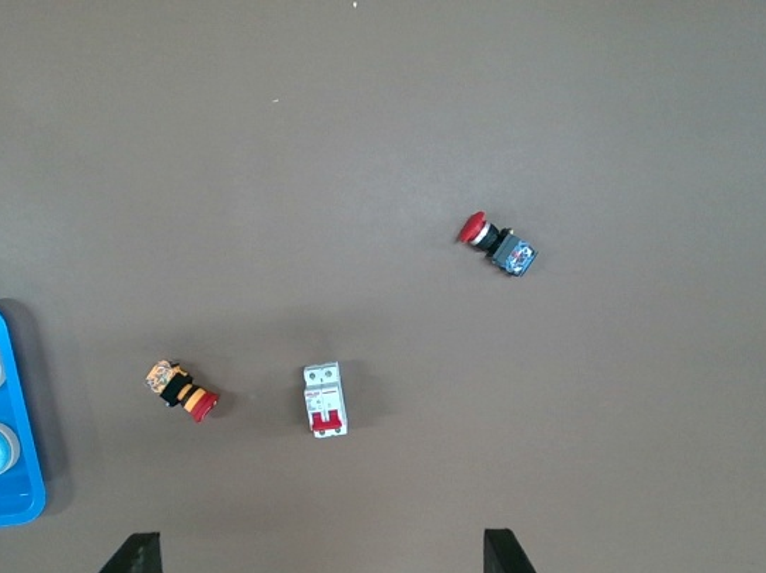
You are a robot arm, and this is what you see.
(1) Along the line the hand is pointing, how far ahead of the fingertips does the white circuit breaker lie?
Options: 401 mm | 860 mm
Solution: 401 mm
